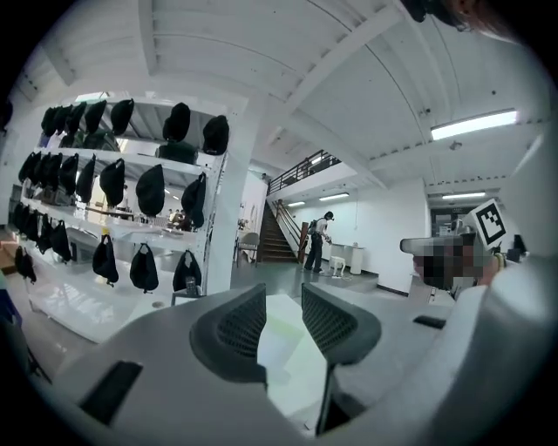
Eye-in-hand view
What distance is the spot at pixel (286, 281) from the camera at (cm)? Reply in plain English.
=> The estimated depth of the spot at pixel (286, 281) from the camera is 222.8 centimetres.
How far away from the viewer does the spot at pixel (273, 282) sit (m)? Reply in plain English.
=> In this image, the depth of the spot at pixel (273, 282) is roughly 2.118 metres.
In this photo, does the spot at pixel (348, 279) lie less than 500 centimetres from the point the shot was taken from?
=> Yes.
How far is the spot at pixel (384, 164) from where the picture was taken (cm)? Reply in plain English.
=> The spot at pixel (384, 164) is at a depth of 202.8 centimetres.
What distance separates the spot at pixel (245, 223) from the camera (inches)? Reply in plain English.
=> The depth of the spot at pixel (245, 223) is 149.4 inches.
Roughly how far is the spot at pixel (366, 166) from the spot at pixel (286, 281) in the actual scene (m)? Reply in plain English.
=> The straight-line distance between the spot at pixel (366, 166) and the spot at pixel (286, 281) is 2.738 metres.
